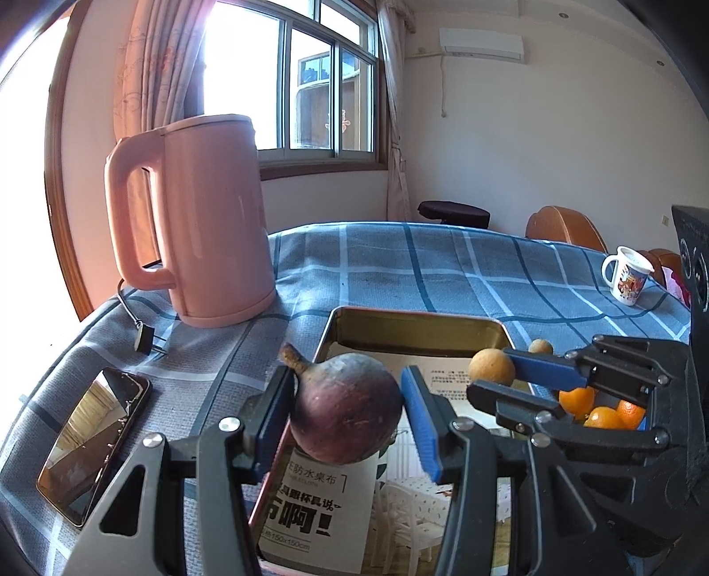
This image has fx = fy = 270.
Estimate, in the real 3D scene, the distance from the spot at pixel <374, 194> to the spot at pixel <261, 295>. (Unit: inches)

Somewhere around 80.3 in.

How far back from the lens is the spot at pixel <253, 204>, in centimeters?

I'd say 27.8 cm.

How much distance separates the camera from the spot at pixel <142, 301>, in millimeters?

About 276 mm from the camera.

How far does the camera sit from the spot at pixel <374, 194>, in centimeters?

I'd say 211.1 cm.

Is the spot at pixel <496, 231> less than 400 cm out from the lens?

Yes

